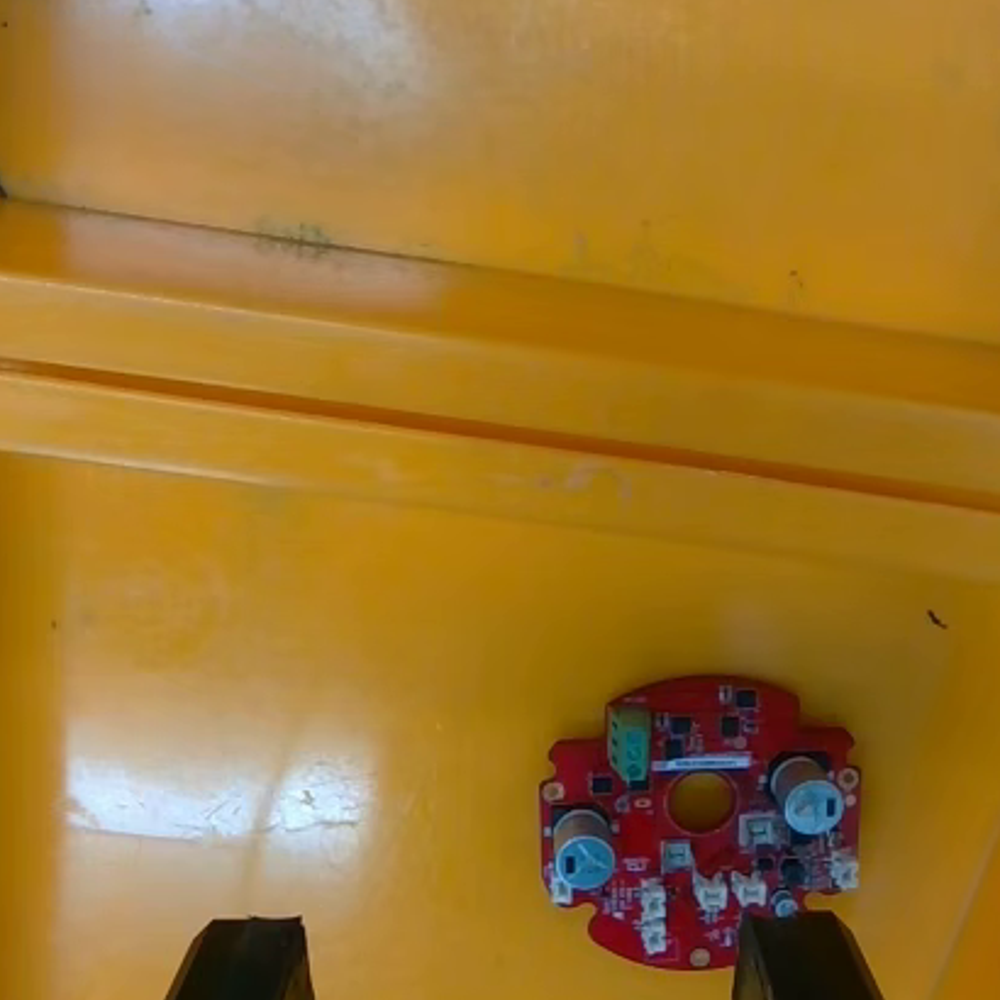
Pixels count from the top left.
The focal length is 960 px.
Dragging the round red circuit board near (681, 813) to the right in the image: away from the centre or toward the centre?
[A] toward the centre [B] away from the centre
[B] away from the centre
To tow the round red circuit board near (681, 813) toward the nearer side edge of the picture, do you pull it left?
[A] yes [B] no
[B] no
